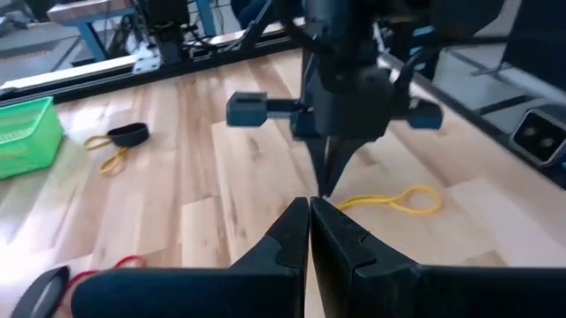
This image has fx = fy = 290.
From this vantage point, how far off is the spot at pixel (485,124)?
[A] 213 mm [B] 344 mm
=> B
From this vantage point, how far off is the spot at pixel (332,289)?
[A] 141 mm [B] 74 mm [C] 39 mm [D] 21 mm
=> B
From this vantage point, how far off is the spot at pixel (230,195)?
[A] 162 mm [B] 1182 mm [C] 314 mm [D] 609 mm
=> C
